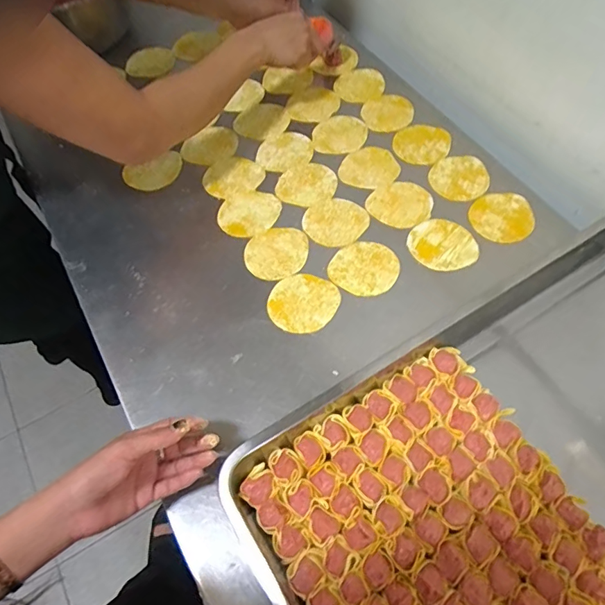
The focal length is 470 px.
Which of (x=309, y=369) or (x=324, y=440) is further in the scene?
(x=309, y=369)

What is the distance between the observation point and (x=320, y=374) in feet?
1.78

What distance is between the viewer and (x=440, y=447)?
47.0 cm

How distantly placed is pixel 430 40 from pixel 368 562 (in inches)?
29.51

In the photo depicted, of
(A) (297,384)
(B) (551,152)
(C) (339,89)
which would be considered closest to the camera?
(A) (297,384)

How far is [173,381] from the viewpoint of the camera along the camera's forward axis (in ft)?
1.82

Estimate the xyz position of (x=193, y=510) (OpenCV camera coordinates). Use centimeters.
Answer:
(-11.0, 21.0, 48.1)

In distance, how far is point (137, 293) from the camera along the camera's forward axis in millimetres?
610

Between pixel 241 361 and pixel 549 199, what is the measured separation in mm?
494

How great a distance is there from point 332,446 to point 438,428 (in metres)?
0.11

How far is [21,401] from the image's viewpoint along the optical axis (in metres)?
1.33

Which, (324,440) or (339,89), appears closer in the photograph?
(324,440)

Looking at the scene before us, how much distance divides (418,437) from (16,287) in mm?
727

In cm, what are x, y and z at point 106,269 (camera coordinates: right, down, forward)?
(-26.3, -4.4, 63.7)

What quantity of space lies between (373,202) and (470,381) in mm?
286

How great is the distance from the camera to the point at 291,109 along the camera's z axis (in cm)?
75.5

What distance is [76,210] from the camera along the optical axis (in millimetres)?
674

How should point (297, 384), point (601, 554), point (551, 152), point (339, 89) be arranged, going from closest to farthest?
point (601, 554) → point (297, 384) → point (551, 152) → point (339, 89)

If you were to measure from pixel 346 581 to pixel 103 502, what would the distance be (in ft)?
0.73

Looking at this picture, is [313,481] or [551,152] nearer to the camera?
[313,481]

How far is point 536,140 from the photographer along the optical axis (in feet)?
2.17

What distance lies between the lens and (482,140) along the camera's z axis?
2.419ft

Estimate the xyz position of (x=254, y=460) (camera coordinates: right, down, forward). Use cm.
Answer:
(-4.8, 15.6, 47.1)
